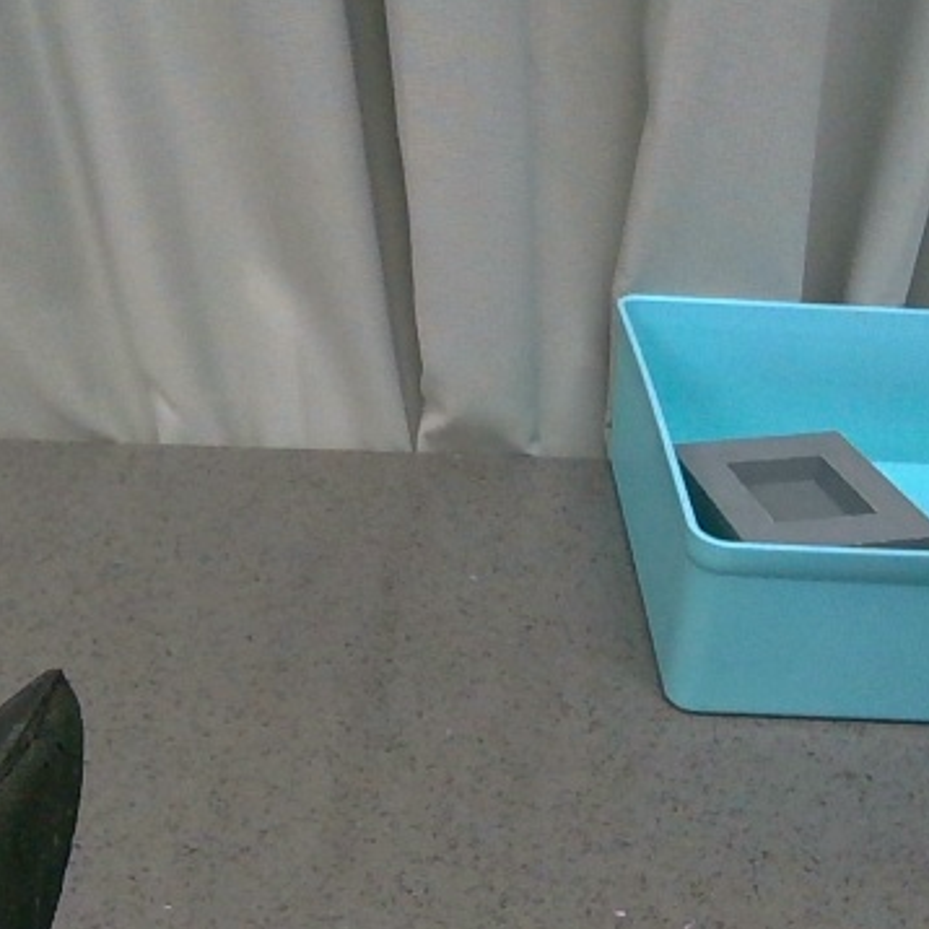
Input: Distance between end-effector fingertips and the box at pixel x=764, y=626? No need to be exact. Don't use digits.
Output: Thirty-five centimetres.
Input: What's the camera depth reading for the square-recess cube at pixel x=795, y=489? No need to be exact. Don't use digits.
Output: Forty-eight centimetres.
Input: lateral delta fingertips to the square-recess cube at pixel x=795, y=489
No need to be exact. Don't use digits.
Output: Right: seventeen centimetres.
